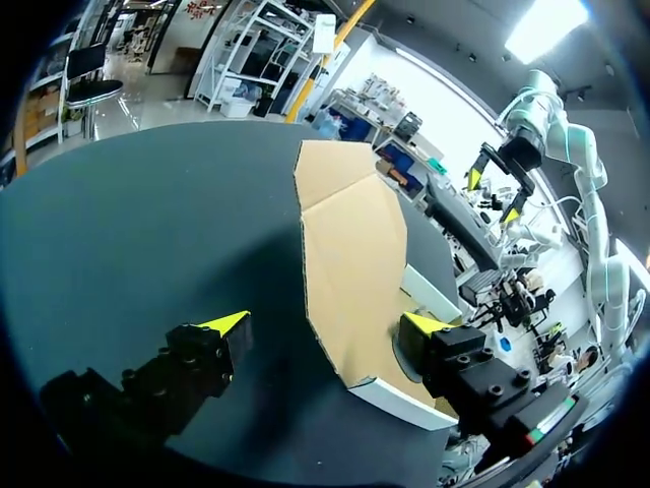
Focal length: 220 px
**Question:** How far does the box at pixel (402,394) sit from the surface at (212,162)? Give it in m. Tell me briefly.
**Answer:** About 0.38 meters.

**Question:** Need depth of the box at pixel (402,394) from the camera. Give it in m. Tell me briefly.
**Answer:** The camera is 0.14 meters from the box at pixel (402,394).

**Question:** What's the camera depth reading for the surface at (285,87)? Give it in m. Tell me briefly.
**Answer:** It's about 3.13 meters away.

